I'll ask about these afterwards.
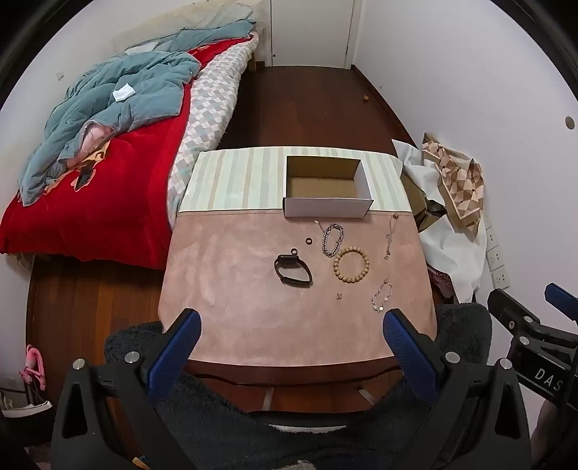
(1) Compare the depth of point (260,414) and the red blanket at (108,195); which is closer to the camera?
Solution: point (260,414)
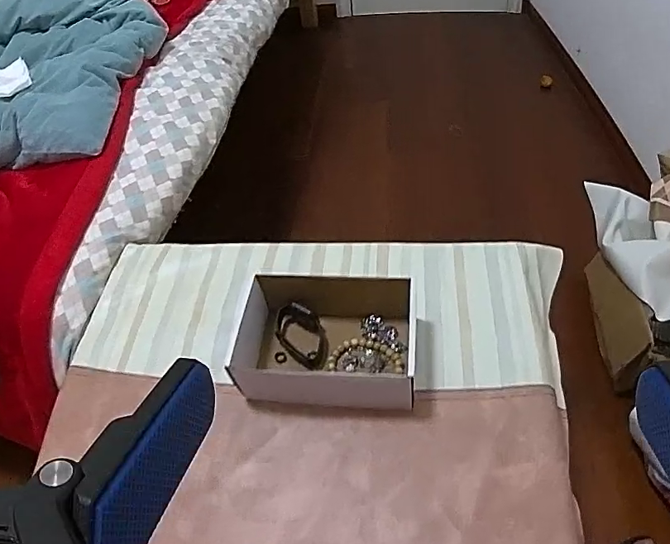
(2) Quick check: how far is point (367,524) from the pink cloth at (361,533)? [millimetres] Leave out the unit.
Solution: 11
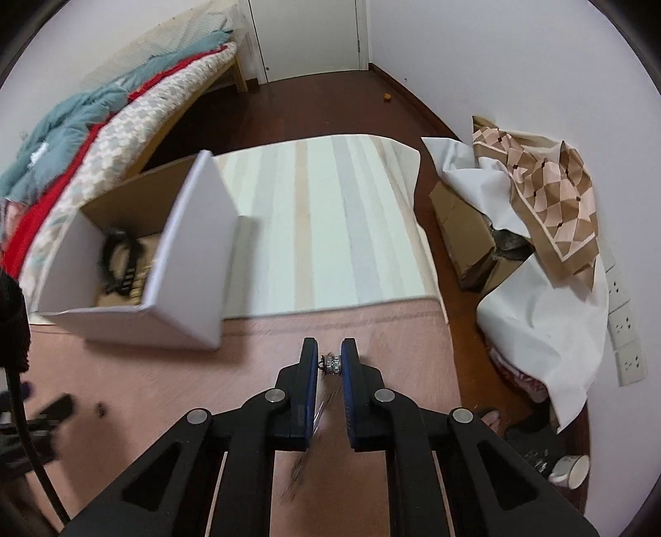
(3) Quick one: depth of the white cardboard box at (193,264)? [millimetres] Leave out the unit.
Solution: 131
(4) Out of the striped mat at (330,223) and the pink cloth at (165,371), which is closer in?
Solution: pink cloth
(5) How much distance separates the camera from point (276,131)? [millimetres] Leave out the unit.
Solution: 1114
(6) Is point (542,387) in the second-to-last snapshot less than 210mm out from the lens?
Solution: nope
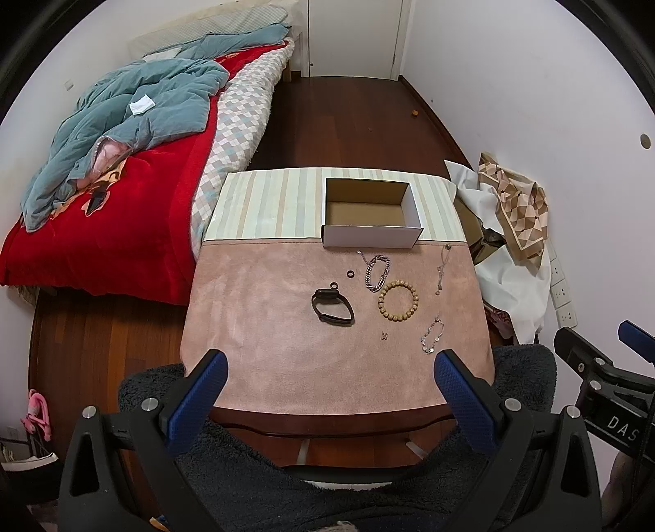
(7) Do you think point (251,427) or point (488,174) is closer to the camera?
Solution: point (251,427)
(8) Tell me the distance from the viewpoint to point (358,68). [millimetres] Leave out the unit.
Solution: 1767
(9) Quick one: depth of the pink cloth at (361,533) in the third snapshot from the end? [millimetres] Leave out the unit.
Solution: 431
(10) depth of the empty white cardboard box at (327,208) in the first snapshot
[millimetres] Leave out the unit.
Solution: 447
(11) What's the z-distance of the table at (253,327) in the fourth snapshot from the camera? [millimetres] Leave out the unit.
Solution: 410
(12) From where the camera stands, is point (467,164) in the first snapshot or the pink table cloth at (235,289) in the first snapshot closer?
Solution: pink table cloth at (235,289) in the first snapshot
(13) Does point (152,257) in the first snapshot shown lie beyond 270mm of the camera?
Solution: yep
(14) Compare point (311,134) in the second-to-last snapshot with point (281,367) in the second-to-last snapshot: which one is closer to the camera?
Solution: point (281,367) in the second-to-last snapshot
